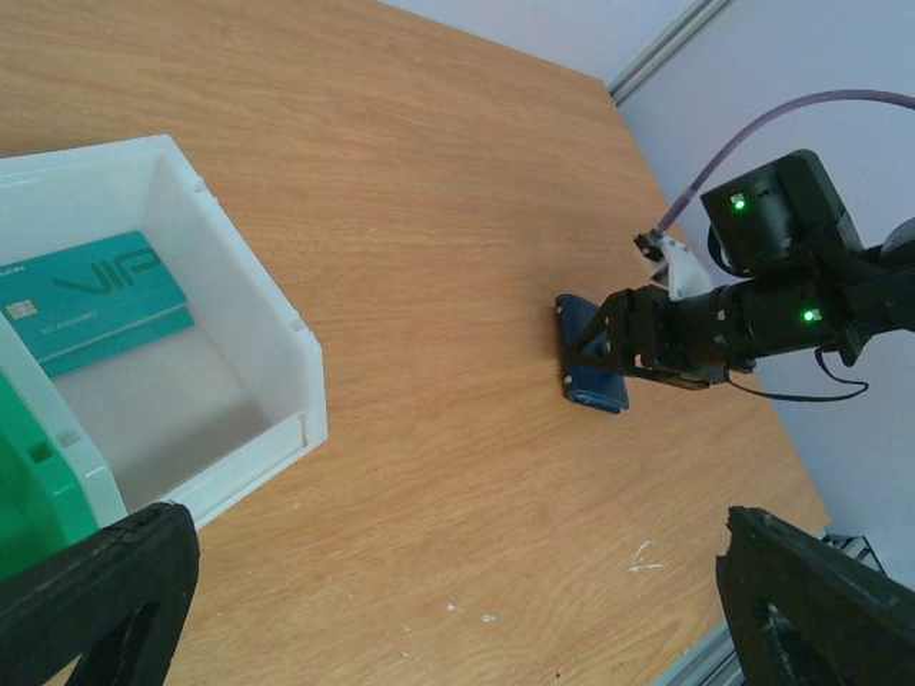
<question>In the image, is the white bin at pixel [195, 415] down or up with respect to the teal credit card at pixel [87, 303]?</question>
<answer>down</answer>
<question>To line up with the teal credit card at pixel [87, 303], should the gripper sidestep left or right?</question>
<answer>left</answer>
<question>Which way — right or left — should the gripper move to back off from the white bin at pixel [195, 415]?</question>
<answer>right</answer>
